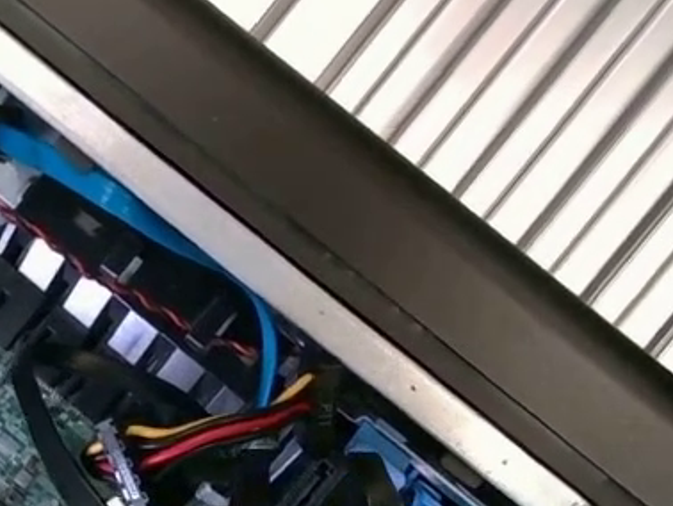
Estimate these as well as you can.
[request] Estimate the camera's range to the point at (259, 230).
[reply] 16.6 cm
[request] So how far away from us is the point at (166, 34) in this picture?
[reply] 16.5 cm
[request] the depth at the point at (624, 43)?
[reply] 35.4 cm
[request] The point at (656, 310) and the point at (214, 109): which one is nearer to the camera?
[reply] the point at (214, 109)
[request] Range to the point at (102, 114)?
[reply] 16.5 cm
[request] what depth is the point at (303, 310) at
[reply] 16.7 cm
